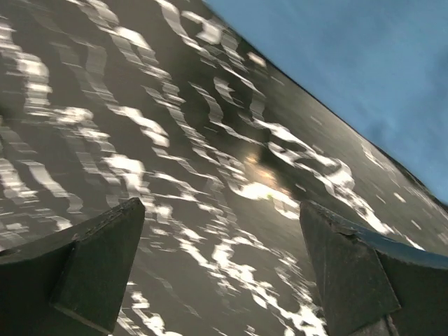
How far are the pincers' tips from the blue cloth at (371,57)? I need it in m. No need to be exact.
Approx. 0.18 m.
